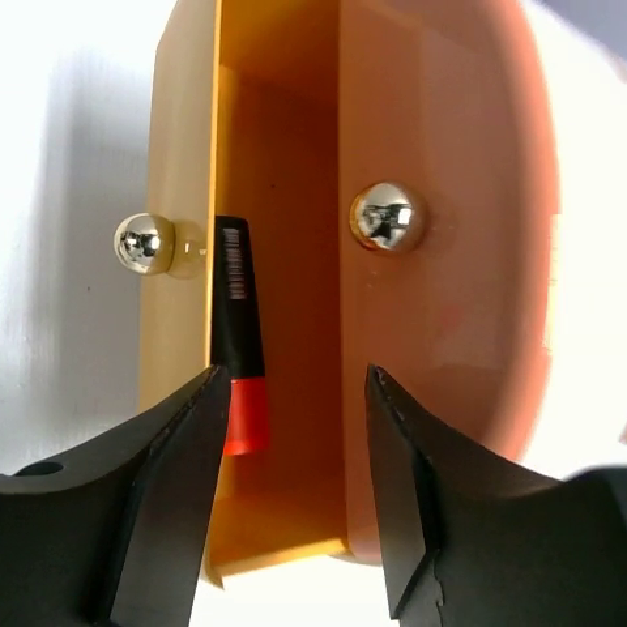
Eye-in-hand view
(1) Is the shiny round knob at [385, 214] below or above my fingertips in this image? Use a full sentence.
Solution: The shiny round knob at [385, 214] appears above the fingertips in the image.
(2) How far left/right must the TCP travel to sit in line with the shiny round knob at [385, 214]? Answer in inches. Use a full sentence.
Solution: The side-to-side move that centers the gripper on the shiny round knob at [385, 214] is 1.0 inches to the right.
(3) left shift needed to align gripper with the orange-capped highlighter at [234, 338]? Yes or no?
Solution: yes
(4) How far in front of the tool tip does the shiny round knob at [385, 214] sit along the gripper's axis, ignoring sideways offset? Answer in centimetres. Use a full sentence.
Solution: For the fingertips to be even with the shiny round knob at [385, 214], the arm must advance 3.5 centimetres.
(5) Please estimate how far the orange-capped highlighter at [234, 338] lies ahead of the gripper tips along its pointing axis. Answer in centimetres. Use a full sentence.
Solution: In the gripper's forward direction, the gap from the tips to the orange-capped highlighter at [234, 338] measures 5.4 centimetres.
